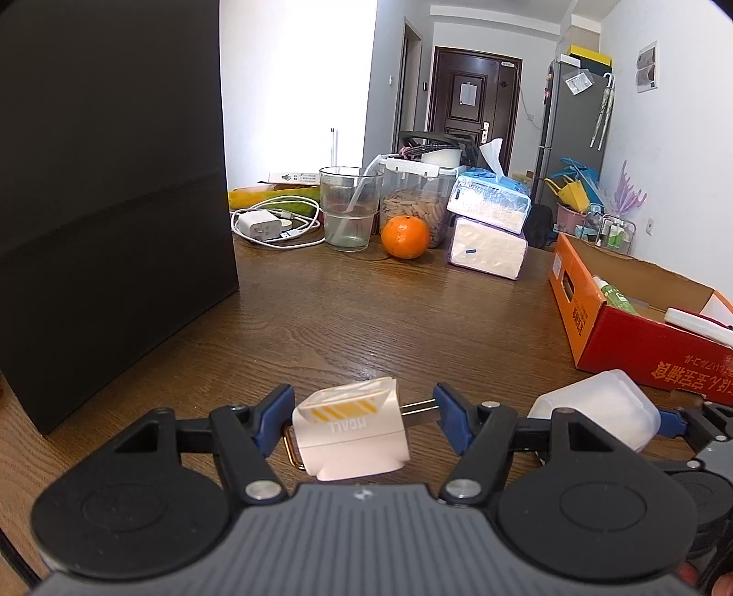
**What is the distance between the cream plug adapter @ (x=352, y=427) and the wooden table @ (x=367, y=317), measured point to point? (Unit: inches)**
8.3 inches.

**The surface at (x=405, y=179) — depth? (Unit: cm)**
46.5 centimetres.

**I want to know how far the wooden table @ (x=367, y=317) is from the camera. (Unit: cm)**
32.9 centimetres.

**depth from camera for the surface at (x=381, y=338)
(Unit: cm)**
30.0 centimetres.

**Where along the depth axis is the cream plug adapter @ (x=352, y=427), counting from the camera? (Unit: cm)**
12.2 centimetres.

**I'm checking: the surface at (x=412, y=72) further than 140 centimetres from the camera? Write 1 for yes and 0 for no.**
1

